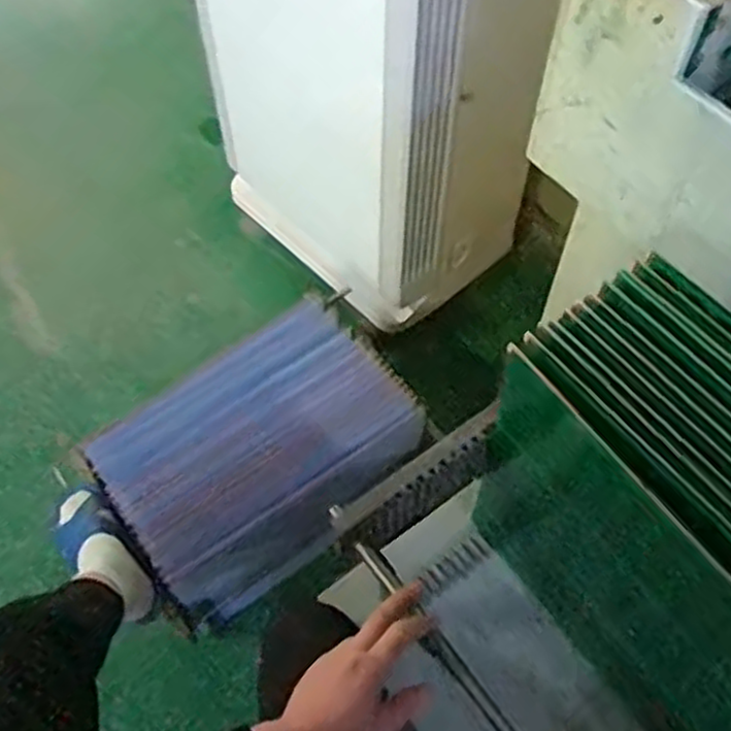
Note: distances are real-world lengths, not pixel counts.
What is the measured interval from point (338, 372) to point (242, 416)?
0.18m

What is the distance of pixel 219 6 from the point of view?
5.577 ft

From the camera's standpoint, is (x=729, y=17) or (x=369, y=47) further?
(x=369, y=47)

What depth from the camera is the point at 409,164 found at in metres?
1.37

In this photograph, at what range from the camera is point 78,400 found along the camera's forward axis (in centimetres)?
172.1

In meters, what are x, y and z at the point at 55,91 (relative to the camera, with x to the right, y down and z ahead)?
(-0.970, -0.857, 2.457)

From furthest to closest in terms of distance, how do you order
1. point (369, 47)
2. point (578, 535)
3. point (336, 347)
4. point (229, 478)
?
point (369, 47), point (336, 347), point (229, 478), point (578, 535)

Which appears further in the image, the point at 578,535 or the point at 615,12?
the point at 578,535

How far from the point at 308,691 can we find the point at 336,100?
54.21 inches

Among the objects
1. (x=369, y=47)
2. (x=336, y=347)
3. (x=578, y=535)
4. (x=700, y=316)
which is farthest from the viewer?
(x=369, y=47)

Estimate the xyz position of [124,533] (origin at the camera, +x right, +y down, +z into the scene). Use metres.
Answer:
(-0.379, 0.264, 1.237)

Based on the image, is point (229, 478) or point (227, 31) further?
point (227, 31)

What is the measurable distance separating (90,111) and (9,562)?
4.837 feet

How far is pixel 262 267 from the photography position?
6.484 ft

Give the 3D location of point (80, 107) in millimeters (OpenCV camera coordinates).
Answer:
(-875, -792, 2417)

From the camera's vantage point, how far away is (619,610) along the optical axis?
0.95m

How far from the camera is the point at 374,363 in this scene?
141.0cm

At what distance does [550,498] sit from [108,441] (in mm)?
735

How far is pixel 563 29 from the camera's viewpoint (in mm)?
806

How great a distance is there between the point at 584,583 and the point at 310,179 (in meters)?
1.18

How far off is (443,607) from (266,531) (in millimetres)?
398

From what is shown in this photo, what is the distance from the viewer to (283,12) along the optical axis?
1676 millimetres

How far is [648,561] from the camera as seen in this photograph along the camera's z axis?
946 millimetres
